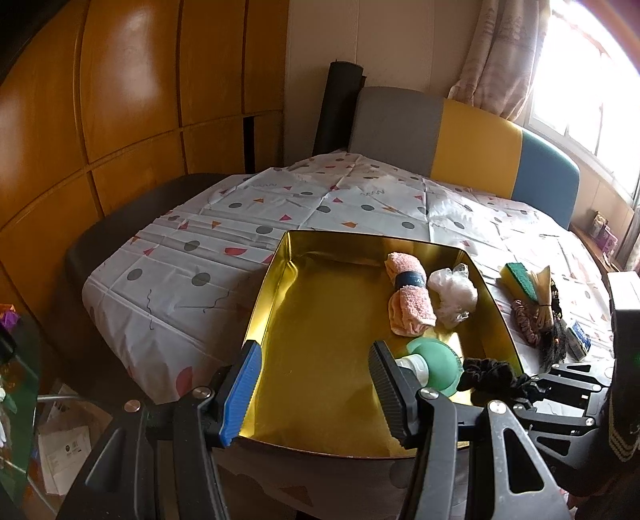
### Which one's nearer, pixel (191,370) or pixel (224,251)? Reply in plain English.
Pixel (191,370), it seems.

### Quick one: depth of pixel (431,132)? Reply in plain English.
I'd say 31.4 inches.

### how far behind the scrunchie @ (492,378), depth-wise, is pixel (433,171)? Reply in plain English.
About 28.6 inches.

